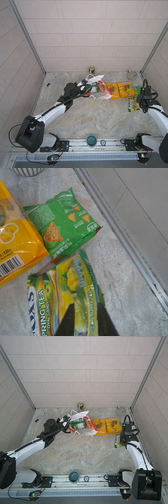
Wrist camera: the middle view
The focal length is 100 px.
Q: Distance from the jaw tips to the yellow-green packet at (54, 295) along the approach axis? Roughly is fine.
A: Looks like 5 centimetres.
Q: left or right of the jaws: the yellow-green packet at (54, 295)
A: For the yellow-green packet at (54, 295), it's left.
